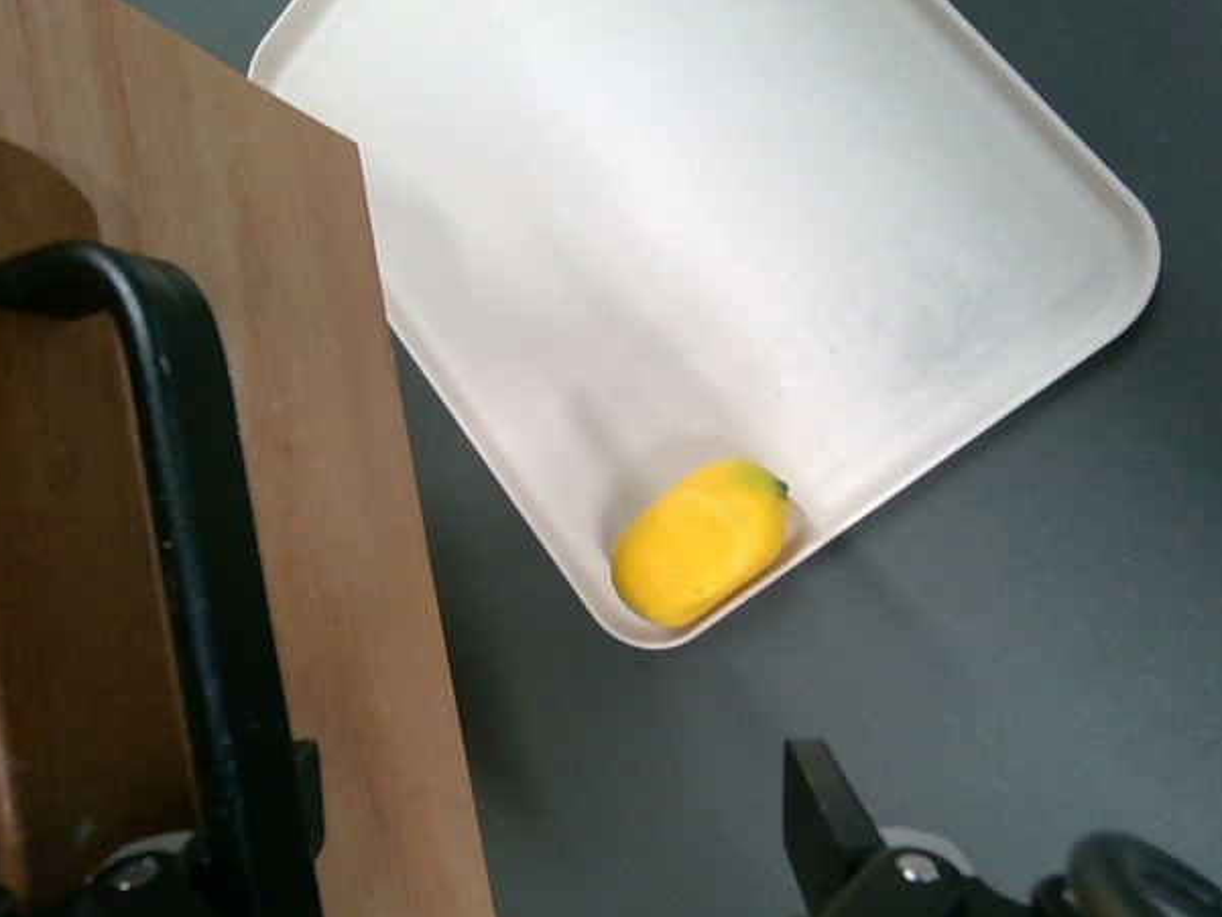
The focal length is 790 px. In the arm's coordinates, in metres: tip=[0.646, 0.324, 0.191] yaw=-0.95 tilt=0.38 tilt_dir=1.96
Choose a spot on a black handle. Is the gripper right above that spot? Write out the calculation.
Black handle: at (249, 793)
Where the gripper would land: (727, 597)
Error right in the picture ≈ -0.016 m
Error up in the picture ≈ 0.014 m (measured in the arm's xy plane; from this camera angle, the point appears below the landing spot)
Picture right, in the arm's axes = (cos(yaw), sin(yaw)) = (cos(-0.95), sin(-0.95)) = (0.582, -0.813)
Picture up, in the arm's axes = (-sin(yaw), cos(yaw)) = (0.813, 0.582)
Move = error right * picture right + error up * picture up = -0.016 * (0.582, -0.813) + 0.014 * (0.813, 0.582) = (0.002, 0.021) m
Target = tip + move = (0.646, 0.324) + (0.002, 0.021) = (0.648, 0.345) m
Distance to move = sqrt(0.002^2 + 0.021^2) = 0.021 m
Lined up (within 0.02 m)? 0.021 >= 0.02, so no
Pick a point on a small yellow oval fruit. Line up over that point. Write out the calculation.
Small yellow oval fruit: at (714, 529)
Where the gripper would land: (727, 597)
Error right in the picture ≈ -0.002 m
Error up in the picture ≈ 0.028 m
Picture right, in the arm's axes = (cos(yaw), sin(yaw)) = (cos(-0.95), sin(-0.95)) = (0.582, -0.813)
Picture up, in the arm's axes = (-sin(yaw), cos(yaw)) = (0.813, 0.582)
Move = error right * picture right + error up * picture up = -0.002 * (0.582, -0.813) + 0.028 * (0.813, 0.582) = (0.022, 0.018) m
Target = tip + move = (0.646, 0.324) + (0.022, 0.018) = (0.668, 0.342) m
Distance to move = sqrt(0.022^2 + 0.018^2) = 0.028 m
Lined up to begin with (within 0.02 m)? 0.028 >= 0.02, so no
